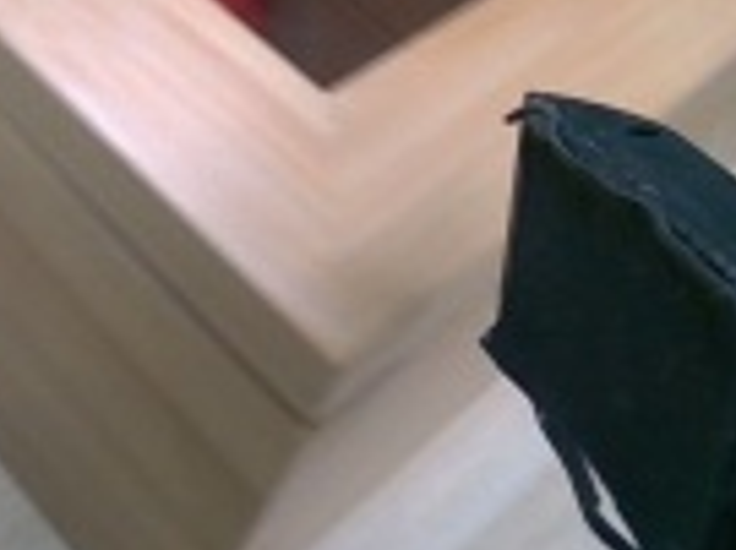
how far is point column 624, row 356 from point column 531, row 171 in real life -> 17mm
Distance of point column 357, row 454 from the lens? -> 155mm
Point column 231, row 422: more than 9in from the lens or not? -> No
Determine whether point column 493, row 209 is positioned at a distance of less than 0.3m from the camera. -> Yes
